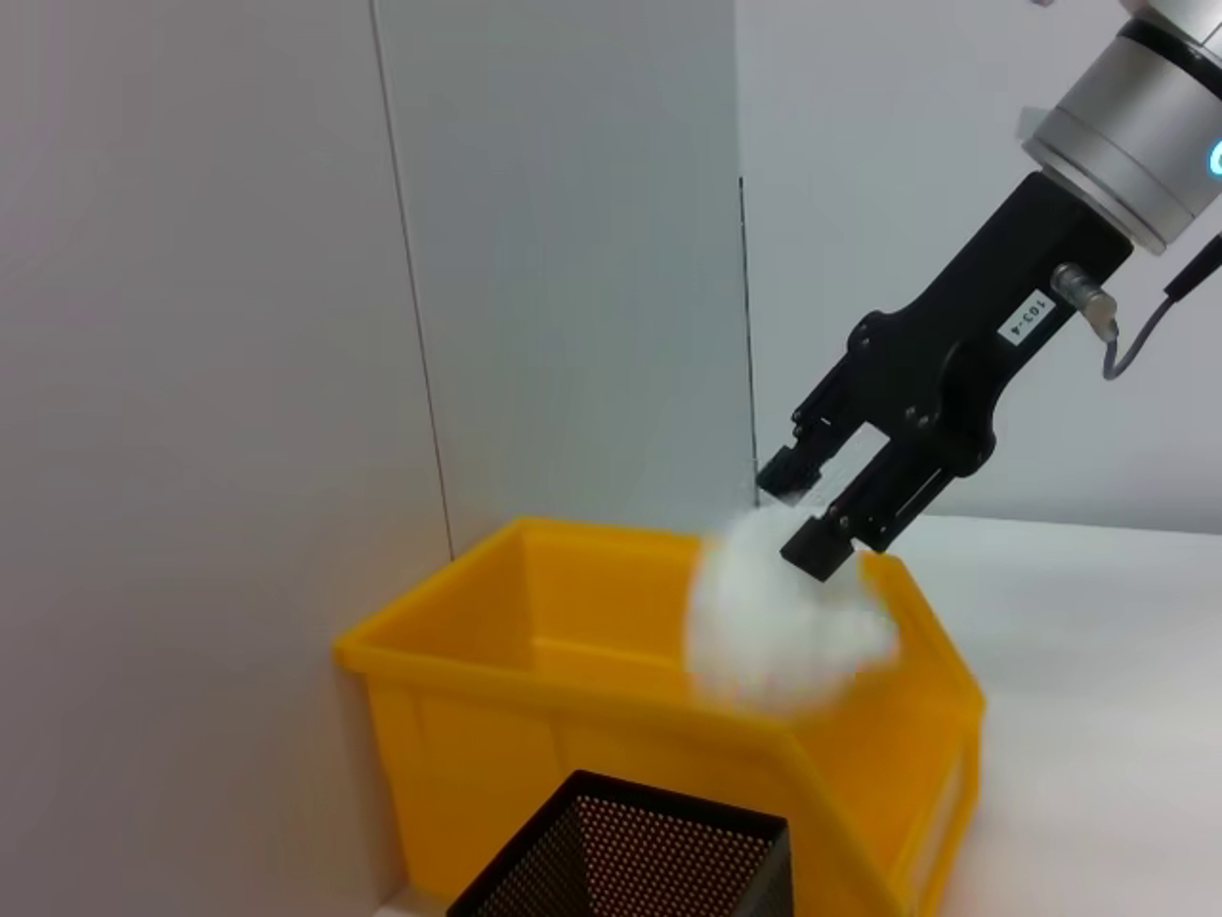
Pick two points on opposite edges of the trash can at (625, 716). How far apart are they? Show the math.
True size: about 23.9 cm
Opposite edges: (369, 708), (980, 728)
Size in the image = sqrt((980 - 369)^2 + (728 - 708)^2) = 611 px
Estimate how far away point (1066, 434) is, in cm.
80.0
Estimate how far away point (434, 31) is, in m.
0.48
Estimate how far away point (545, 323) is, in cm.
58.0
